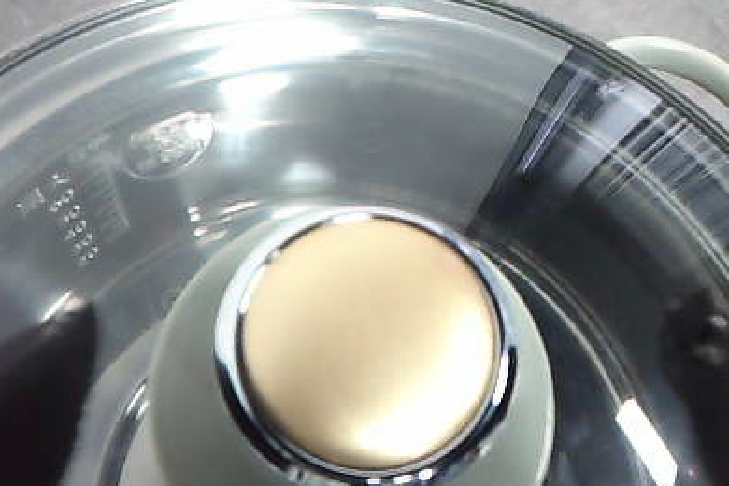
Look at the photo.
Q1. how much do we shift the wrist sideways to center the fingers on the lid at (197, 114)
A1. 5.1 centimetres left

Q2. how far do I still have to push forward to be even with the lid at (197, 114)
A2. around 10.5 centimetres

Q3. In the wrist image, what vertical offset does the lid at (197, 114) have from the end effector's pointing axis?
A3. 0.1 centimetres up

